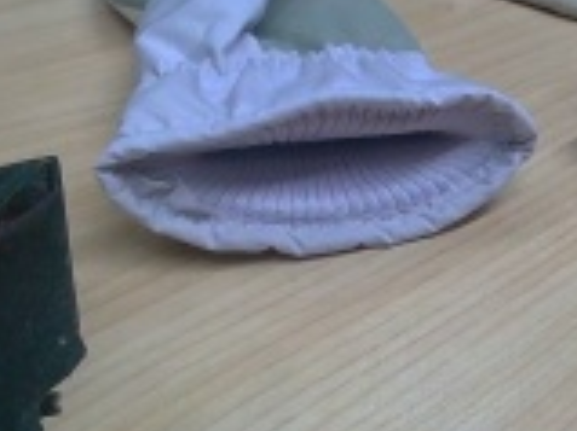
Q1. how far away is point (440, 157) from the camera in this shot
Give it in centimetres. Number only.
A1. 22.6

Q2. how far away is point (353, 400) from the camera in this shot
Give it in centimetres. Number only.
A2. 17.5

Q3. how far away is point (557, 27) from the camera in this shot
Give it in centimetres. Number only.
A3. 35.7

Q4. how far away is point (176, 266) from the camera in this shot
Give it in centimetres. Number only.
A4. 21.5

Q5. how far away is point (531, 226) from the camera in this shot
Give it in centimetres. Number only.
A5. 22.7

